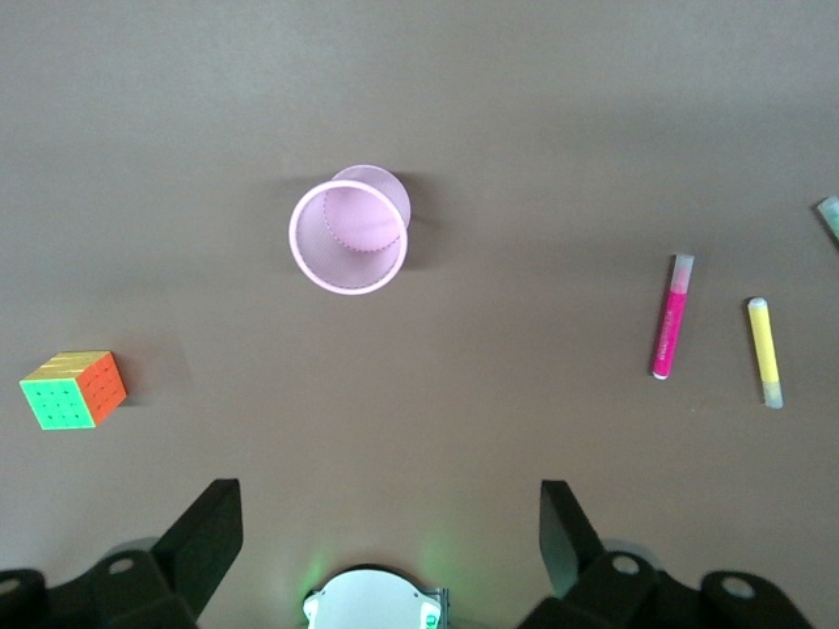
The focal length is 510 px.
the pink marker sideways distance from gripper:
right: 25.5 cm
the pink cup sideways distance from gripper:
left: 6.0 cm
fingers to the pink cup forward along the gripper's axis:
32.3 cm
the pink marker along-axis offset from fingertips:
34.9 cm
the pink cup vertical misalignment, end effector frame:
up: 11.9 cm
